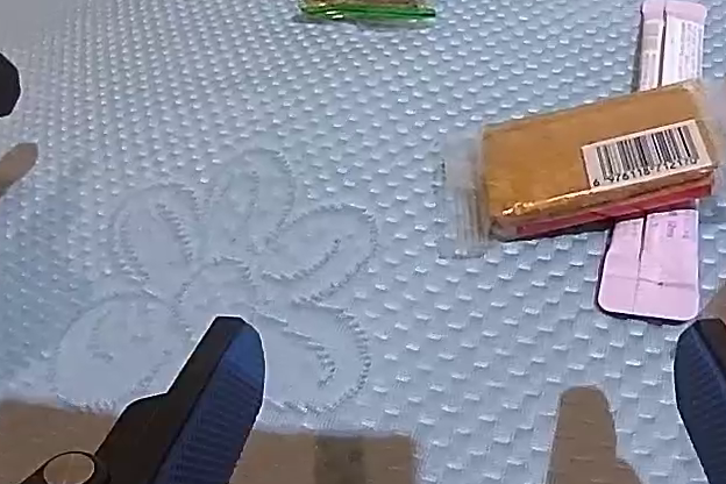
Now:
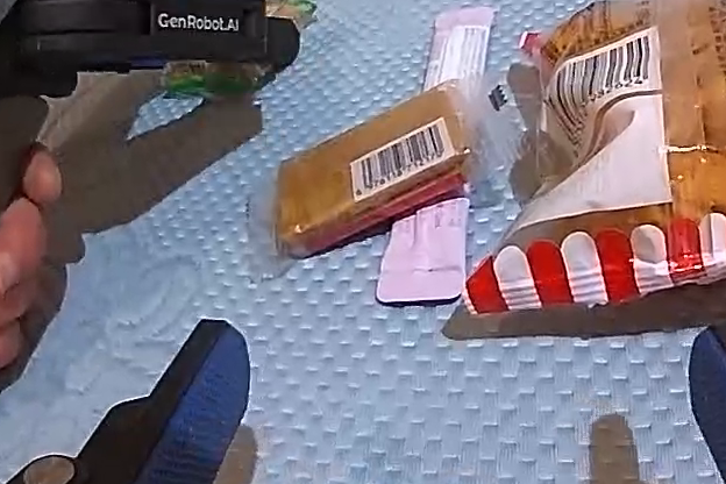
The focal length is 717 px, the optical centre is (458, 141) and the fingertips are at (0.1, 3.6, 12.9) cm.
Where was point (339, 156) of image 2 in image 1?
[568, 136]
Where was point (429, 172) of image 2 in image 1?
[679, 178]
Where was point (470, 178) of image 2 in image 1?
[709, 191]
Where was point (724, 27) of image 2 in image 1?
out of view
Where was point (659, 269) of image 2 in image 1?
out of view
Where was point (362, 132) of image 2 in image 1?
[592, 113]
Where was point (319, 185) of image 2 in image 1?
[545, 164]
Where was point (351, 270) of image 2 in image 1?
[564, 265]
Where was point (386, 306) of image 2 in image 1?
[608, 315]
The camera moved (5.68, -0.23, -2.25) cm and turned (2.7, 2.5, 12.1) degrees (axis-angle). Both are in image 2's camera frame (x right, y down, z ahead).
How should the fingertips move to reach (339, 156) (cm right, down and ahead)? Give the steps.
Same point in image 1: (568, 136)
Lens distortion: small
Corrected for the turn = (568, 136) rotated by (-2.7, -2.5, -12.1) degrees = (536, 150)
Parallax in x = 536 − 339 = 197 px
Pixels from centre = 536 − 458 = 78 px
Depth = (focal length × move right − pixels from centre × move ahead) / parallax = (717 × 5.68 − 78 × (-2.25)) / 197 = (4072.56 − (-175.5)) / 197 = 4248.06 / 197 = 21.6 cm
Right of the camera = (x − centre x) × depth / focal length = (339 − 458) × 21.6 / 717 = -3.6 cm
Down from the camera = (y − centre y) × depth / focal length = (156 − 141) × 21.6 / 717 = 0.5 cm
From the fingertips = (right, down, depth) − fingertips = (-3.6, 0.5, 21.6) − (0.1, 3.6, 12.9) = (-3.7, -3.1, 8.7) cm
Between the fingers? no
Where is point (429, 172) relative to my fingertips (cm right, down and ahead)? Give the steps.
Same point in image 1: (679, 178)
Lens distortion: small
Corrected for the turn = (679, 178) rotated by (-2.7, -2.5, -12.1) degrees = (652, 168)
Parallax in x = 652 − 429 = 223 px
Pixels from centre = 652 − 458 = 194 px
Depth = (focal length × move right − pixels from centre × move ahead) / parallax = (717 × 5.68 − 194 × (-2.25)) / 223 = (4072.56 − (-436.5)) / 223 = 4509.06 / 223 = 20.2 cm
Right of the camera = (x − centre x) × depth / focal length = (429 − 458) × 20.2 / 717 = -0.8 cm
Down from the camera = (y − centre y) × depth / focal length = (172 − 141) × 20.2 / 717 = 0.9 cm
From the fingertips = (right, down, depth) − fingertips = (-0.8, 0.9, 20.2) − (0.1, 3.6, 12.9) = (-0.9, -2.7, 7.3) cm
Between the fingers? no
